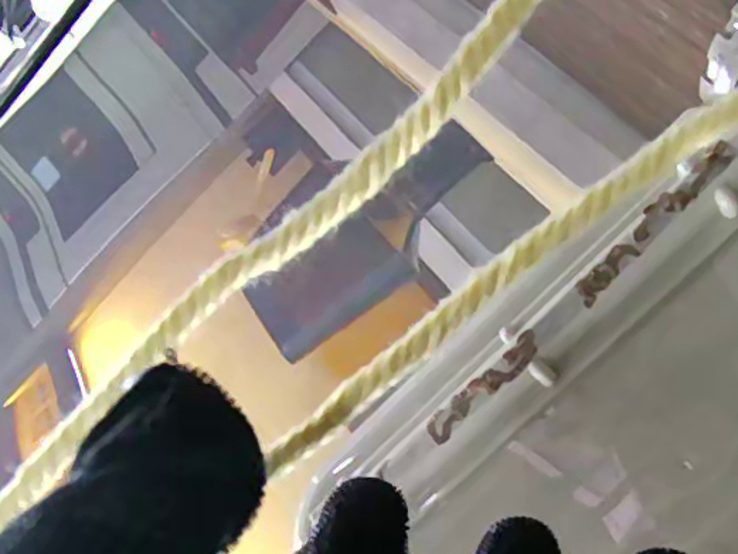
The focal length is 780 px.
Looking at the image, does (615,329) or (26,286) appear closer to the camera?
(615,329)

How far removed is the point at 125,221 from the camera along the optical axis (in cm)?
94.4

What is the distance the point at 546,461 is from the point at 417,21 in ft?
2.170

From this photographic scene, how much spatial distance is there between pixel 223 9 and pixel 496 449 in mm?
871

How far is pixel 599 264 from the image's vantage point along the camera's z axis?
0.265 m

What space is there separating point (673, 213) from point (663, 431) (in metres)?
0.074

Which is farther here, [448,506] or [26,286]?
[26,286]

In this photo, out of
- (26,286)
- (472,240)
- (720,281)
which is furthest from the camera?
(26,286)

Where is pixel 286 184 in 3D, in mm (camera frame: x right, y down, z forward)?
(-80, -90, 840)

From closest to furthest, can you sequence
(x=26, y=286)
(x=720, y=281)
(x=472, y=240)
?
(x=720, y=281)
(x=472, y=240)
(x=26, y=286)

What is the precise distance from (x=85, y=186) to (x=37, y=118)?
0.182 metres

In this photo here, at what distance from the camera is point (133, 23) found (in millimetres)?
1112

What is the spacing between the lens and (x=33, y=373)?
904 mm

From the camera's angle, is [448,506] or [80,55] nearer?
[448,506]

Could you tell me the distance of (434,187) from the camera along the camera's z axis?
73.3 centimetres

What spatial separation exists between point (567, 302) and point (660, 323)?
0.034m

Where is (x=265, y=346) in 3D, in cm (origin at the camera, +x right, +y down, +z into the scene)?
(-9.6, 6.9, 75.5)

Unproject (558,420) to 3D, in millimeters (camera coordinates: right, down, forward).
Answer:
(65, 49, 256)

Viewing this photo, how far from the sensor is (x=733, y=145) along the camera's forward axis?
0.251 m

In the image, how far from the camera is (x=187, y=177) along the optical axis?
0.923m

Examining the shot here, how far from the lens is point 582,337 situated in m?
0.261

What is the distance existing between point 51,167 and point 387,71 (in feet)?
1.580

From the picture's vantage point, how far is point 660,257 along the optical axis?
25.4 centimetres
